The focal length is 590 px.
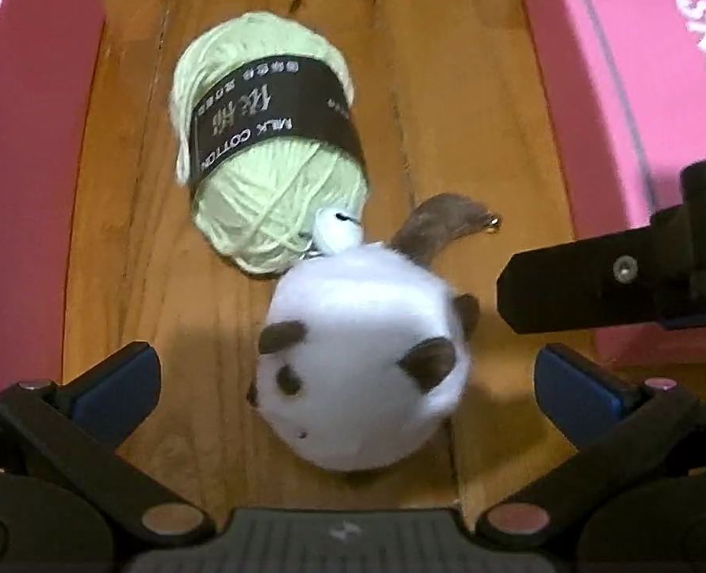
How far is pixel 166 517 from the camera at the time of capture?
65 mm

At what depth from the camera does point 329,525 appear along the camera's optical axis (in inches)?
2.53

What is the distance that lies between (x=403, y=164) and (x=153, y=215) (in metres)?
0.127

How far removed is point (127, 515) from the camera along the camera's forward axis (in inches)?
2.57

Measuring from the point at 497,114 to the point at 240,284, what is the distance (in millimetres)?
171

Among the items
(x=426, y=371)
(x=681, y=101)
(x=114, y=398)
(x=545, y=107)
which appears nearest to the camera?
(x=114, y=398)

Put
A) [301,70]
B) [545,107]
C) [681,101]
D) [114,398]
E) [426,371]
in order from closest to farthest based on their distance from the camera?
[114,398]
[426,371]
[301,70]
[681,101]
[545,107]

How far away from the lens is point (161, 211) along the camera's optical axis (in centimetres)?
27.6

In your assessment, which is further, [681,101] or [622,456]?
[681,101]

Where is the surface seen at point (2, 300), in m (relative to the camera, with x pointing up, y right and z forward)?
(-0.008, -0.126, 0.187)

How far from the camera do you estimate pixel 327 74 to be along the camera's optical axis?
0.749 feet

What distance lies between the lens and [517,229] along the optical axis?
283 mm

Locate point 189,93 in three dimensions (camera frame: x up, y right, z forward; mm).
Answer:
(79, -68, 231)

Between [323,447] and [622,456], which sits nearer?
[622,456]

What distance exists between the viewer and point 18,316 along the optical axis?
0.201 metres

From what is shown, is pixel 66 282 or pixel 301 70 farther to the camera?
pixel 66 282

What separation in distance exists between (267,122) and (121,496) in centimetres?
16.2

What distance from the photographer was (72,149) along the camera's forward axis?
10.80 inches

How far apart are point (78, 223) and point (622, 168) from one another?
25.7 cm

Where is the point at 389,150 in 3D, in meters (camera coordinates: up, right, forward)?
(0.070, 0.019, 0.299)

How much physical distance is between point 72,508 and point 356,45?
322 mm

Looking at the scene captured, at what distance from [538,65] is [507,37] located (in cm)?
3.0

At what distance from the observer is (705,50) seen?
0.276 meters
